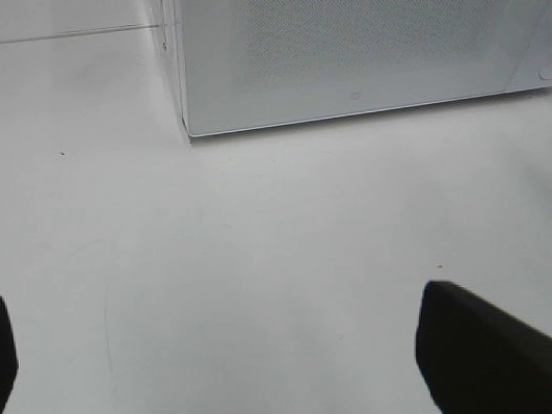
In the image from the wrist camera, what shift lines the gripper up on the white microwave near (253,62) in inches? Round it. Answer in JSON. Use signs: + is right and up. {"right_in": 2, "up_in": 2}
10 inches forward along the gripper axis — would that still leave it short of the white microwave? Answer in JSON. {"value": true}
